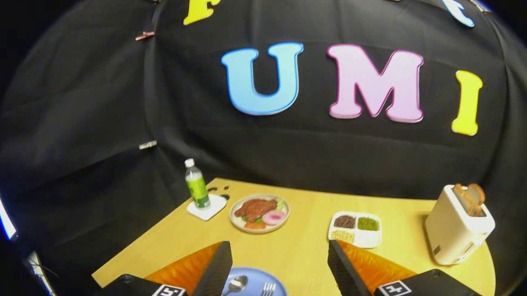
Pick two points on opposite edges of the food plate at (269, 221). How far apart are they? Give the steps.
Physical size: about 20.6 cm
Edges: (229, 213), (289, 213)
Apparent size = 289 - 229 = 60 px
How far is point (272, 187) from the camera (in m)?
0.876
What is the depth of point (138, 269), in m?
0.367
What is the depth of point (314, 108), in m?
0.695
